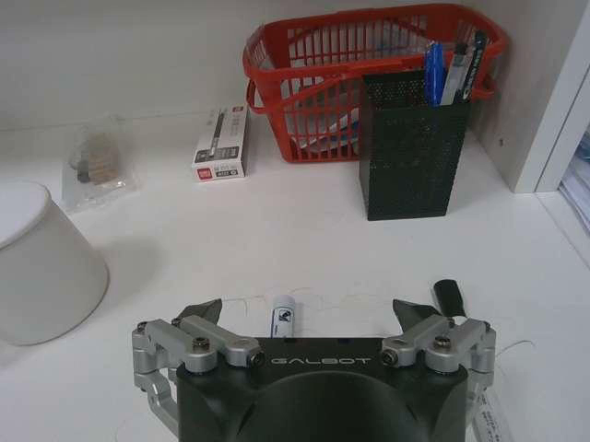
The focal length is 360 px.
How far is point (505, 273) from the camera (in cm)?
27.7
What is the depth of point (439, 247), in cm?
30.4
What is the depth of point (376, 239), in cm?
31.8
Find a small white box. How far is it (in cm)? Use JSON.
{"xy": [219, 154], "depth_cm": 41.1}
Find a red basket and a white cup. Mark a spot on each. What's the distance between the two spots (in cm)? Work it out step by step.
Red basket: at (306, 108), depth ≈ 35.5 cm
White cup: at (53, 276), depth ≈ 25.8 cm
Offset in the image plane ≈ 24.1 cm
Depth offset = 35.5 - 25.8 = 9.7 cm
Total distance = sqrt(offset in the image plane^2 + depth offset^2) = sqrt(24.1^2 + 9.7^2) = 26.0 cm
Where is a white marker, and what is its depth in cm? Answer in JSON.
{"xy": [283, 306], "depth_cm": 26.4}
